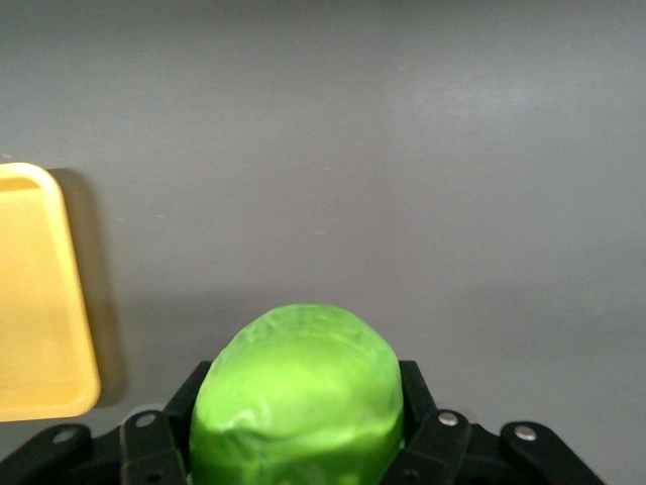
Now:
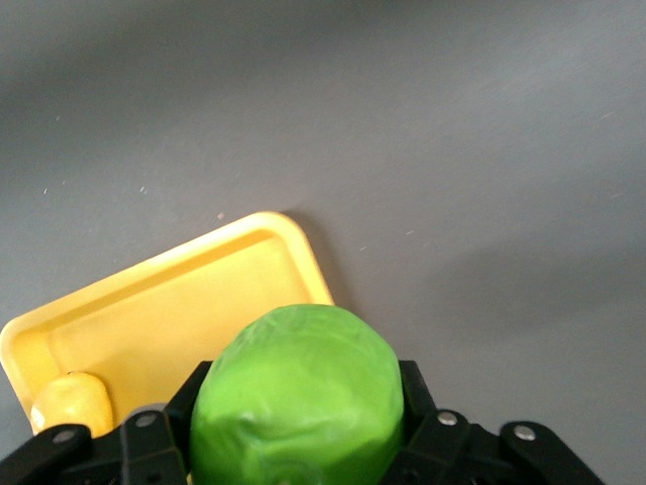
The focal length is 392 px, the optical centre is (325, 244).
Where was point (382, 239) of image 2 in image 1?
[135, 219]
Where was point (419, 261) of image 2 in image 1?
[160, 245]
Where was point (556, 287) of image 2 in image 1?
[258, 296]
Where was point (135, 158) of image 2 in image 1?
out of view
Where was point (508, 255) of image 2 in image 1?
[228, 260]
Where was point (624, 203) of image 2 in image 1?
[321, 245]
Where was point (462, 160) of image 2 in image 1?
[210, 174]
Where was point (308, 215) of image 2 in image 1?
[81, 182]
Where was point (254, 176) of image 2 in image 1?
[43, 135]
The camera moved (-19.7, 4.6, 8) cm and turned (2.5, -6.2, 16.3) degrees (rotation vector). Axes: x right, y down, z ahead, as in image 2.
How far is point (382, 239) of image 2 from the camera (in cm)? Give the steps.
Same point in image 1: (135, 219)
Lens distortion: small
Without the rotation = (135, 219) rotated by (-2.5, 6.2, -16.3) degrees = (187, 283)
Disparity in x = 187 - 382 = -195 px
Pixels from centre = 187 - 325 = -138 px
Depth = (focal length * move right - pixels from centre * move ahead) / disparity = (392 * (-19.7) - (-138) * 8) / (-195) = (-7722.4 - (-1104)) / (-195) = -6618.4 / (-195) = 33.9 cm
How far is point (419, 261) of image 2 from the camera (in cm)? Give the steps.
Same point in image 1: (160, 245)
Lens distortion: small
Without the rotation = (160, 245) rotated by (-2.5, 6.2, -16.3) degrees = (216, 300)
Disparity in x = 216 - 419 = -203 px
Pixels from centre = 216 - 325 = -109 px
Depth = (focal length * move right - pixels from centre * move ahead) / disparity = (392 * (-19.7) - (-109) * 8) / (-203) = (-7722.4 - (-872)) / (-203) = -6850.4 / (-203) = 33.7 cm
